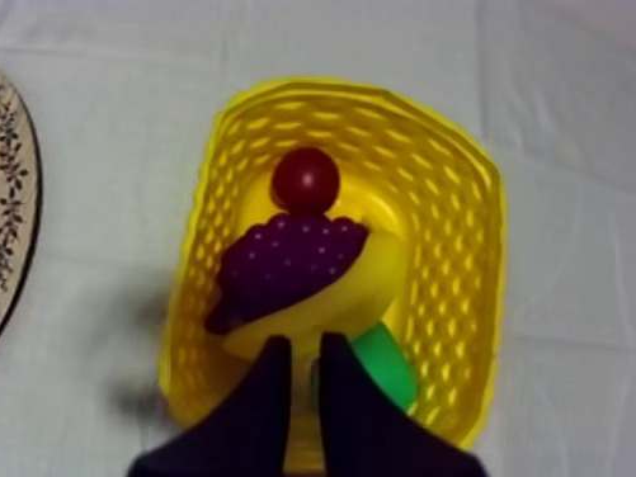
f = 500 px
Say which is more distant from the camera: the yellow basket seen at x=463, y=254 or pixel x=533, y=331.
=> Pixel x=533, y=331
Say which is more distant from the camera: pixel x=429, y=330 or pixel x=617, y=100.
=> Pixel x=617, y=100
Say which is more distant from the camera: pixel x=394, y=358 or pixel x=502, y=104.
=> Pixel x=502, y=104
Say which is more distant from the camera: pixel x=509, y=26 or pixel x=367, y=203.
=> Pixel x=509, y=26
